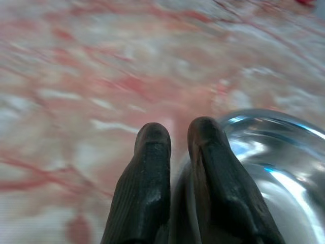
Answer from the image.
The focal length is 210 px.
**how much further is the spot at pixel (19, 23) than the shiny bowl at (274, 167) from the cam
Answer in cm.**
11.0

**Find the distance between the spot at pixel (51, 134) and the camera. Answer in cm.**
17.6

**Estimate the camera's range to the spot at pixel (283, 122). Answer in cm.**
16.4

